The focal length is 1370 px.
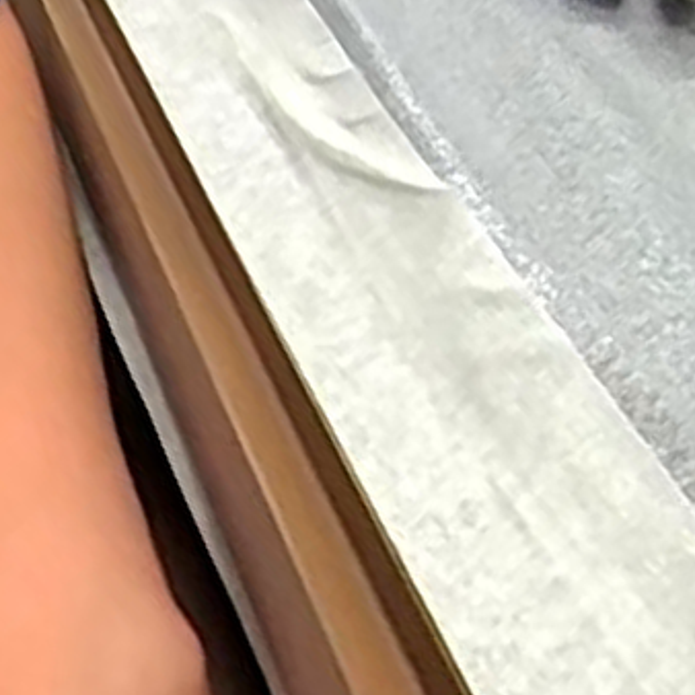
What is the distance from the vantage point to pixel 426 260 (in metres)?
0.232

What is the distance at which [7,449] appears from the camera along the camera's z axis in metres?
0.239

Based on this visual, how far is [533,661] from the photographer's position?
0.590 ft

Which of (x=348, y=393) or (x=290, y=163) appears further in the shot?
(x=290, y=163)

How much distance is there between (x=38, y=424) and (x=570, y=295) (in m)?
0.095

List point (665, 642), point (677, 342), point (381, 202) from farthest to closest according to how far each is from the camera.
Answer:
point (381, 202) → point (677, 342) → point (665, 642)

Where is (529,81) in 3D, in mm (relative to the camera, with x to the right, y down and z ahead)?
(38, -55, 279)

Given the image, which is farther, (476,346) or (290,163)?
(290,163)

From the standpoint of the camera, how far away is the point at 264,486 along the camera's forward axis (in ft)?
0.710

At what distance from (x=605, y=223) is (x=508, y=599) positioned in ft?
0.260

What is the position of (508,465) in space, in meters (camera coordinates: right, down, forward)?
(0.023, 0.017, 0.202)

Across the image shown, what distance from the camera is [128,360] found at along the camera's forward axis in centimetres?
29.1

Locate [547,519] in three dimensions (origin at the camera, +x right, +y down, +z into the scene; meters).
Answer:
(0.028, 0.024, 0.195)

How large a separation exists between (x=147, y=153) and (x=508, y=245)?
90mm

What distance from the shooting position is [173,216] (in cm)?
26.8

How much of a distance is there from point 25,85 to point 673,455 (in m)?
0.182

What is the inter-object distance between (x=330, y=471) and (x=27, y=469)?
5.7 cm

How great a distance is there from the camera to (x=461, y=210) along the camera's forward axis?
0.237m

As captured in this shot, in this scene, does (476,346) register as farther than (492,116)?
No

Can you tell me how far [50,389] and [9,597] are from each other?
44 mm

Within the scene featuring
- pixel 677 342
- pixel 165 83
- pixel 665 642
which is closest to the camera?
pixel 665 642

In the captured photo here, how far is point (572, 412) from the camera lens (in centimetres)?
20.4

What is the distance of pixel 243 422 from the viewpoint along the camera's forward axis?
0.226 m
